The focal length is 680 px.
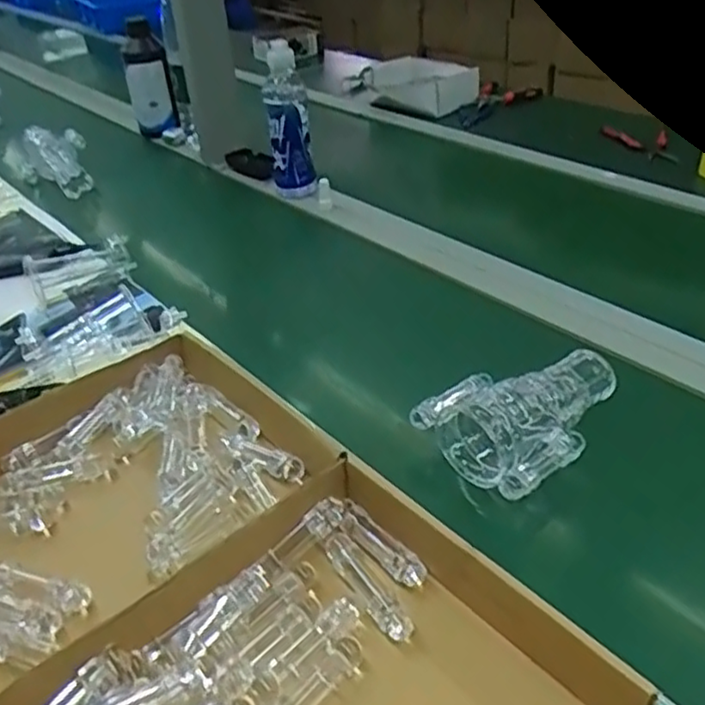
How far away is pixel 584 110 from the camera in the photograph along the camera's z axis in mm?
1349

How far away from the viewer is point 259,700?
0.44 m

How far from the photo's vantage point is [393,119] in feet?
4.91

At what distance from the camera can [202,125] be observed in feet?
4.47

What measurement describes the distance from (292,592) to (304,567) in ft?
0.08

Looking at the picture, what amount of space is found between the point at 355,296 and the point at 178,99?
2.111 feet

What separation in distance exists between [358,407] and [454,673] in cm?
159.8

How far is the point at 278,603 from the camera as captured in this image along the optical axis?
49.0 cm

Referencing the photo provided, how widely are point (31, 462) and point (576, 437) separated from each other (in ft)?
1.63

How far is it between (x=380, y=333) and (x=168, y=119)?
0.75 meters

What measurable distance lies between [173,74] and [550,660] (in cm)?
124.3

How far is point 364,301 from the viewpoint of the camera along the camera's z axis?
1777mm

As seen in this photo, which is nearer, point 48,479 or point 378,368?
point 48,479

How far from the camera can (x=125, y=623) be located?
1.497 ft

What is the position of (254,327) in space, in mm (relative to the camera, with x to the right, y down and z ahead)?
(-252, -63, 1766)

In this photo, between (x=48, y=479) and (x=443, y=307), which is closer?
(x=48, y=479)

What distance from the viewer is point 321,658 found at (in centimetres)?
45.7

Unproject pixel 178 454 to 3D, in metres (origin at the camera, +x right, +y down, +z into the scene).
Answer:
(-0.160, 0.094, 0.628)

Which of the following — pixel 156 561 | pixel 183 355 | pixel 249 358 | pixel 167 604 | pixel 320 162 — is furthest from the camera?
pixel 249 358

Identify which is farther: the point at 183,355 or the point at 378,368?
the point at 378,368

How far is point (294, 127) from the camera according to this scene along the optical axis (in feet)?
3.61

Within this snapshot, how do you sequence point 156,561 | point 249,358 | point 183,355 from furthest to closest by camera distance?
point 249,358
point 183,355
point 156,561

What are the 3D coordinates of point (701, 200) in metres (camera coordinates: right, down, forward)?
(0.593, -0.258, 1.162)
